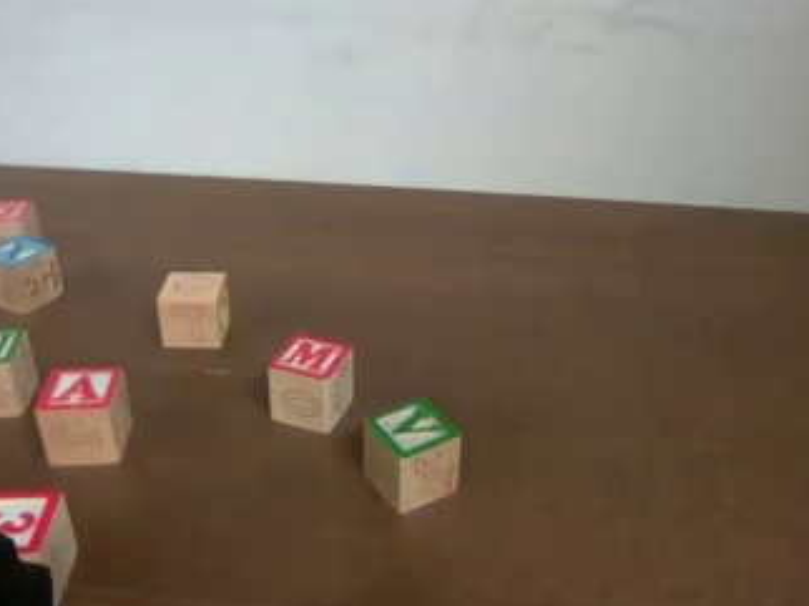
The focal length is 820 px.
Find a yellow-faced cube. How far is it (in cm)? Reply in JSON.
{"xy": [194, 297], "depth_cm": 42.1}
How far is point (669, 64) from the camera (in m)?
0.587
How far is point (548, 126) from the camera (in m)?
0.613
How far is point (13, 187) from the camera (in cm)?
60.7
